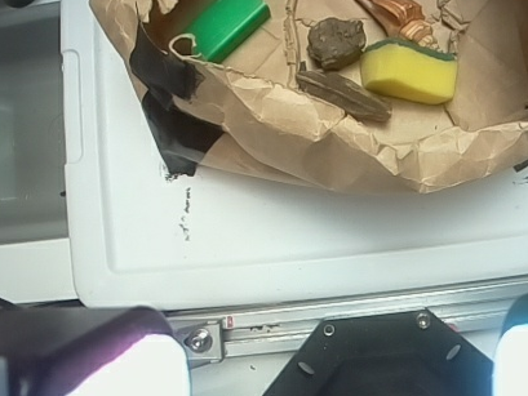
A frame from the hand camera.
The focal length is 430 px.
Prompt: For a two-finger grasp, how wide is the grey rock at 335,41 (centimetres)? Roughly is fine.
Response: 4 cm

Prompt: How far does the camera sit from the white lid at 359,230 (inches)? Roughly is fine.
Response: 11 in

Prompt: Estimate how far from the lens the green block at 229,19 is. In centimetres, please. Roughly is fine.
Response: 28 cm

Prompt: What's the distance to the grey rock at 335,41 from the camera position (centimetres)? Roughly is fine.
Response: 28 cm

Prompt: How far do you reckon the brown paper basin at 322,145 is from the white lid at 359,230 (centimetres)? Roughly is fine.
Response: 12 cm

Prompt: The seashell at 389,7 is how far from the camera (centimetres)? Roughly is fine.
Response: 27 cm

